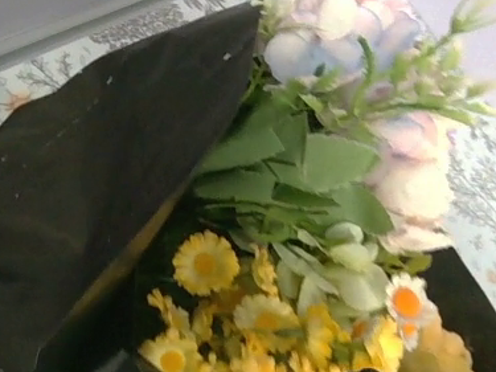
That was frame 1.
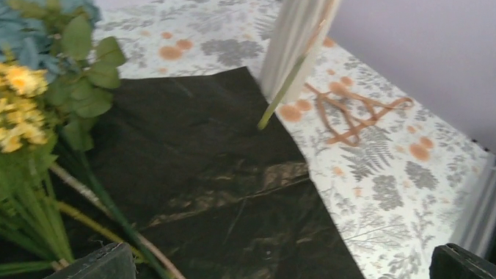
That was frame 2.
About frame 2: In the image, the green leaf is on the left.
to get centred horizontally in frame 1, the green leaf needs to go left.
